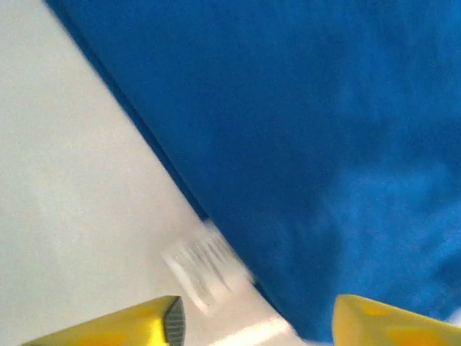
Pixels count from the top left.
[request] 70 mm wide hole, the white sewn-in label at [206, 264] pass or not
True or false?
[reply] true
[request] Estimate how far from the lens the white sewn-in label at [206, 264] is. A rough figure will do.
[reply] around 153 mm
